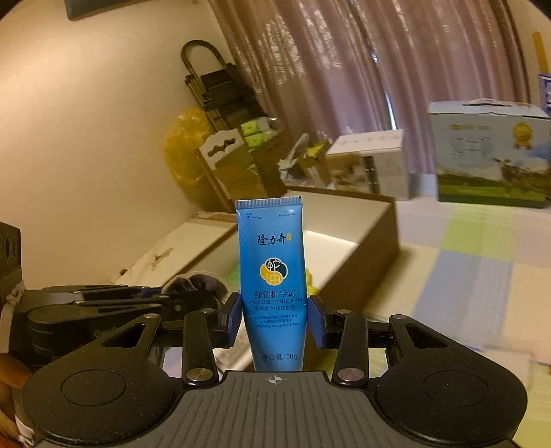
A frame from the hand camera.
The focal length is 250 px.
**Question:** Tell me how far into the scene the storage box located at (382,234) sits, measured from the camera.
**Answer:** 35.5 centimeters

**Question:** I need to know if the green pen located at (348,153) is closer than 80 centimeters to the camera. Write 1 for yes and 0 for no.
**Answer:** I can't tell, because I don't see any green pen.

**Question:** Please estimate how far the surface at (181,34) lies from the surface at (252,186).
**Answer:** 140.5 centimeters

